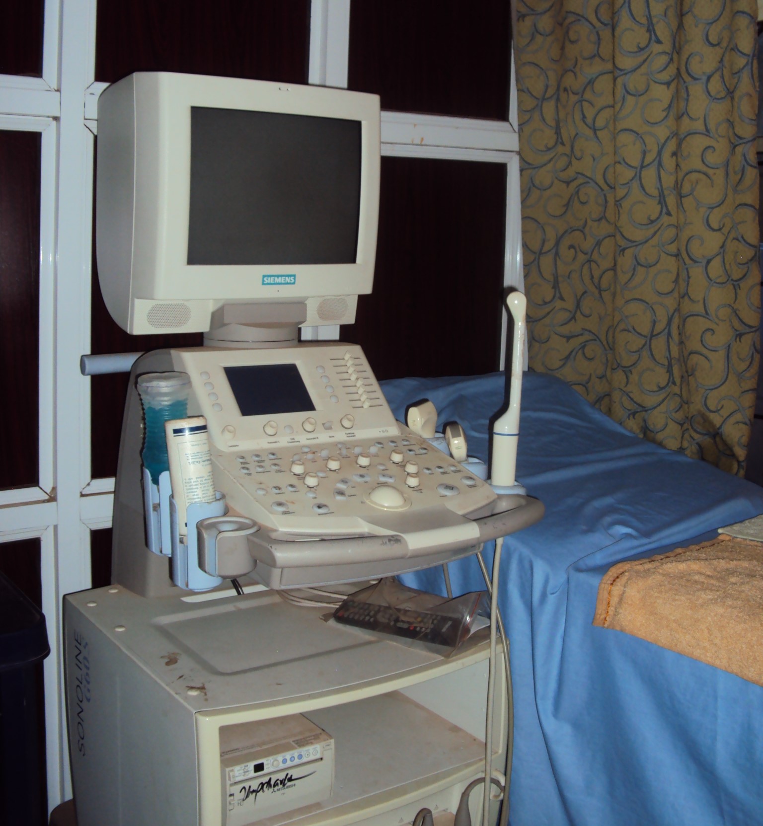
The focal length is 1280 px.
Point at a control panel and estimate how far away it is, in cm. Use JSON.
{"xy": [318, 443], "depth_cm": 204.0}
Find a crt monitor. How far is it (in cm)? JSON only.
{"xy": [234, 203], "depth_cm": 205.3}
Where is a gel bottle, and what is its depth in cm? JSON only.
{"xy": [160, 412], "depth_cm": 194.9}
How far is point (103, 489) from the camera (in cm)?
248.1
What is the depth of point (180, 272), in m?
2.015
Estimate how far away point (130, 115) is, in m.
2.018
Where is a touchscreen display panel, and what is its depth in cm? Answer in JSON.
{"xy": [268, 389], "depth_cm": 205.8}
